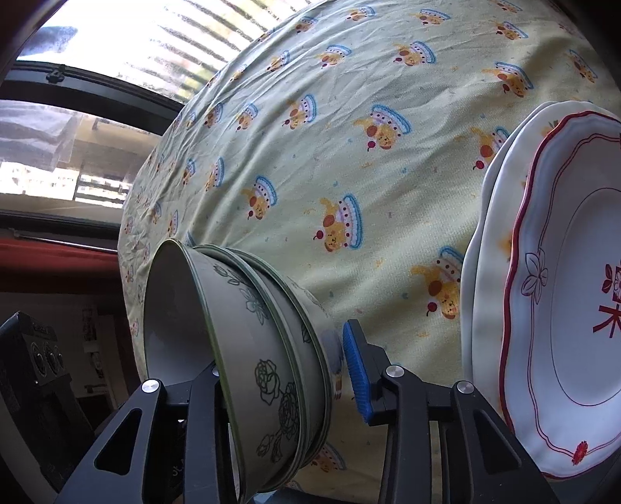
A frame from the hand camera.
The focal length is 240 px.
what depth is the spot at 412,399 at

~63 millimeters

Is the spot at 409,278 farther from the camera than the spot at 307,405, or is it the other way around?

The spot at 409,278

Which has the larger depth value, the spot at 178,95 or the spot at 272,295?

The spot at 178,95

Along the viewing direction, how far away is the spot at 217,171?

~235 millimeters

For the log: distance between the spot at 178,95 and the spot at 217,171?

~508 millimeters

